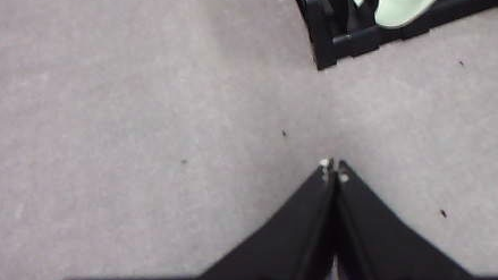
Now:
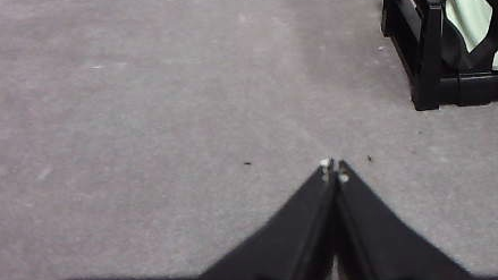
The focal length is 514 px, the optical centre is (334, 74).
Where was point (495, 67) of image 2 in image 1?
[377, 23]
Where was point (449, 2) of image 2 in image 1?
out of view
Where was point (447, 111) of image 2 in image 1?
[344, 65]
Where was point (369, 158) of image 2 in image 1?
[283, 132]
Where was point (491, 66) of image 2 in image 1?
[374, 22]
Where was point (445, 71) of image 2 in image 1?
[335, 33]
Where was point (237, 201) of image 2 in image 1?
[183, 200]
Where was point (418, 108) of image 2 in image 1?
[319, 67]
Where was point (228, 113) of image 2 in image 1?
[156, 112]
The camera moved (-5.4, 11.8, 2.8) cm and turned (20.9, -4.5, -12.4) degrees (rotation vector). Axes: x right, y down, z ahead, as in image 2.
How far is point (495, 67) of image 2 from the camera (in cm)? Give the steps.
Same point in image 1: (377, 23)
Lens distortion: small
With the camera's turn undone = (377, 23) rotated by (-20.9, 4.5, 12.4) degrees = (410, 229)
Disparity in y = 229 - 67 = 162 px
Pixels from centre = 229 - 74 = 155 px
Depth = (focal length · move down - pixels from centre · move ahead) / disparity = (514 · 11.8 - 155 · 2.8) / 162 = (6065.2 - 434) / 162 = 5631.2 / 162 = 34.8 cm
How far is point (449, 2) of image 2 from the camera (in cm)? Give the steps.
Same point in image 1: out of view, so can't triangulate
Depth by eye ≈ 43.2 cm
